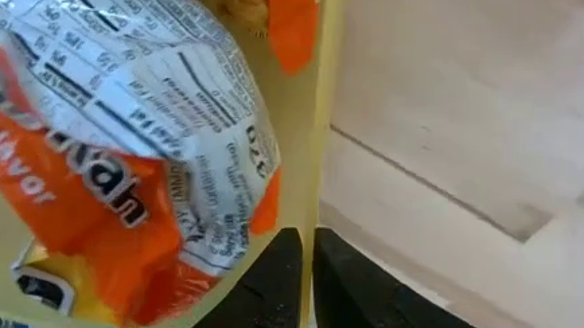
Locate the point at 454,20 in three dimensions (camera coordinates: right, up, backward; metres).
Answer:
(0.053, 0.047, -0.147)

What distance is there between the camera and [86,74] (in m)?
0.101

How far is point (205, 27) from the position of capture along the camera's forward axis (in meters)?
0.110

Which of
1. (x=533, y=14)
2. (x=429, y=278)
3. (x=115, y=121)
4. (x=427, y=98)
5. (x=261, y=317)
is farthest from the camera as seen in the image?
(x=429, y=278)

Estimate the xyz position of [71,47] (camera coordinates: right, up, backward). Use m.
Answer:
(-0.051, 0.027, -0.101)

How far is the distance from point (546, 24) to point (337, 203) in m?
0.101

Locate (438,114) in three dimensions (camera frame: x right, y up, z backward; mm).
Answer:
(53, 18, -163)

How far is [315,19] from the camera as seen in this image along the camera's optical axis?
0.473 feet

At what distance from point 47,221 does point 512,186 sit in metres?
0.156

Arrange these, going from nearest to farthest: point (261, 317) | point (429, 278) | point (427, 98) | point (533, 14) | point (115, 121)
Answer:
point (261, 317) < point (115, 121) < point (533, 14) < point (427, 98) < point (429, 278)

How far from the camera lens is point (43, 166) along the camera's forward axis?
10.6 cm

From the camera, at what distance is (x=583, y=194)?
16.0cm

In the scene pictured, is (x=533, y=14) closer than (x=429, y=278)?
Yes

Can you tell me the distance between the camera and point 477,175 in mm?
169

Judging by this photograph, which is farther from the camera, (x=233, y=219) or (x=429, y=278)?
(x=429, y=278)

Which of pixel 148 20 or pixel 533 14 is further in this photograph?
pixel 533 14

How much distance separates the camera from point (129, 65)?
10.2 centimetres

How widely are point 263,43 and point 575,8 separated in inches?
3.82

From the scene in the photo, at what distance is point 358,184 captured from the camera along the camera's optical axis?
18.6cm

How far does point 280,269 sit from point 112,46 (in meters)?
0.065

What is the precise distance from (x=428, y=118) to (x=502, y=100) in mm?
25

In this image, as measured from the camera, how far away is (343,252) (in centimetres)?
9.3

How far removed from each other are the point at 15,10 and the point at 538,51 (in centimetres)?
15.0
